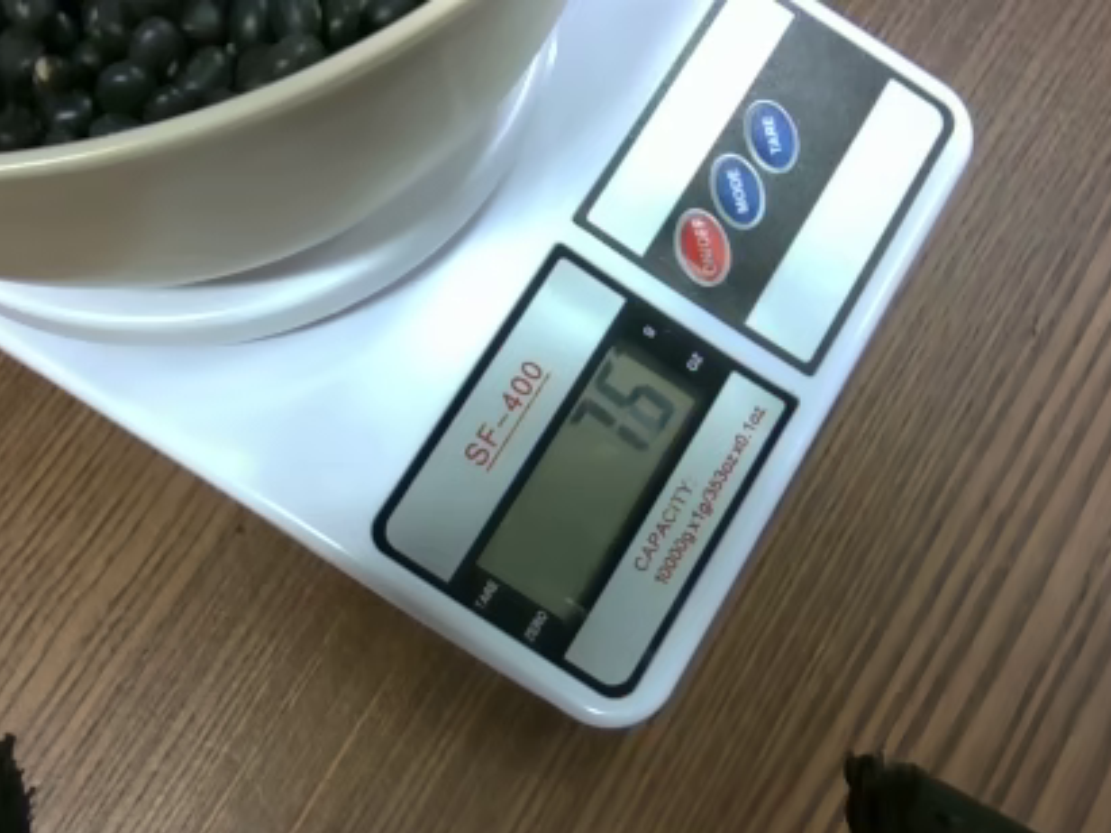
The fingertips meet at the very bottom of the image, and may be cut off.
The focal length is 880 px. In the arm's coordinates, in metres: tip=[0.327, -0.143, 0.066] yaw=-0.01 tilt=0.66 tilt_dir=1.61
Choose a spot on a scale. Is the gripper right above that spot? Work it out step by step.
Scale: pixel (674, 463)
Going straight down, the gripper lands at: (466, 743)
Offset right in the picture ≈ 0.039 m
Offset up in the picture ≈ 0.052 m
Picture right, in the arm's axes = (cos(yaw), sin(yaw)) = (cos(-0.01), sin(-0.01)) = (1.000, -0.010)
Picture up, in the arm's axes = (-sin(yaw), cos(yaw)) = (0.010, 1.000)
Move = offset right * picture right + offset up * picture up = 0.039 * (1.000, -0.010) + 0.052 * (0.010, 1.000) = (0.040, 0.052) m
Target = tip + move = (0.327, -0.143) + (0.040, 0.052) = (0.367, -0.091) m
Distance to move = sqrt(0.040^2 + 0.052^2) = 0.066 m
Lined up (within 0.02 m)? 0.066 >= 0.02, so no
